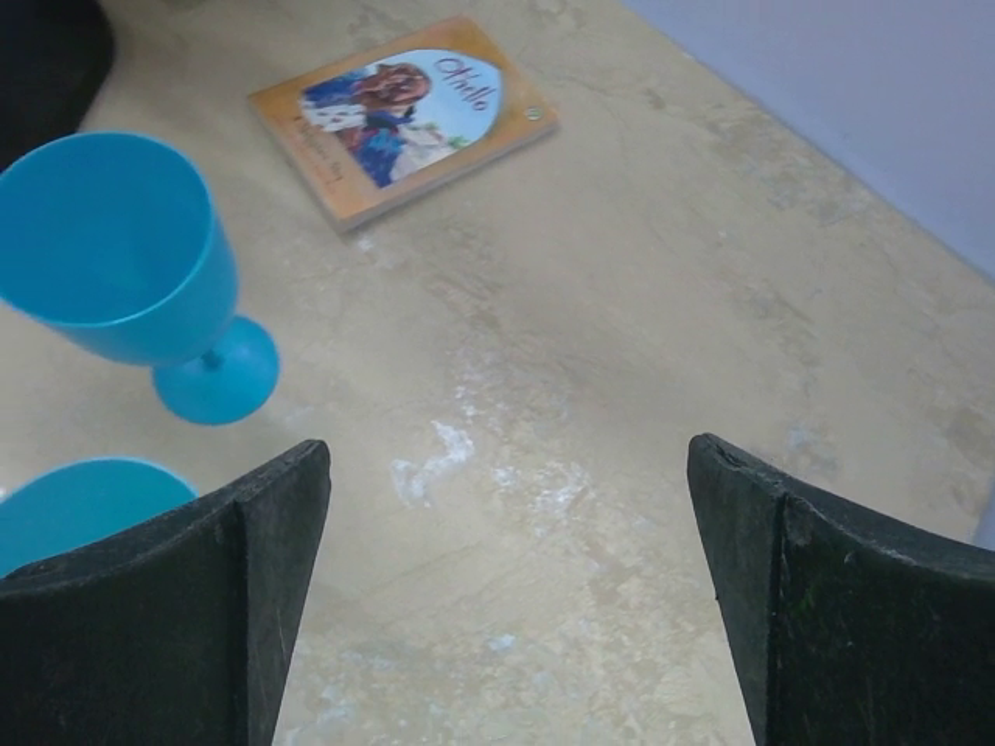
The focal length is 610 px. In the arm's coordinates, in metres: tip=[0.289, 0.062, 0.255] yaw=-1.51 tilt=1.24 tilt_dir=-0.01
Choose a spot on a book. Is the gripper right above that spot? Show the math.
Book: pixel (395, 120)
Where the gripper would land: (430, 537)
Gap right in the picture ≈ -0.039 m
Gap up in the picture ≈ 0.303 m
Picture right, in the arm's axes = (cos(yaw), sin(yaw)) = (cos(-1.51), sin(-1.51)) = (0.061, -0.998)
Picture up, in the arm's axes = (-sin(yaw), cos(yaw)) = (0.998, 0.061)
Move = gap right × picture right + gap up × picture up = -0.039 × (0.061, -0.998) + 0.303 × (0.998, 0.061) = (0.300, 0.057) m
Target = tip + move = (0.289, 0.062) + (0.300, 0.057) = (0.589, 0.119) m
Distance to move = √(0.300² + 0.057²) = 0.305 m
Lined up (within 0.02 m)? 0.305 ≥ 0.02, so no
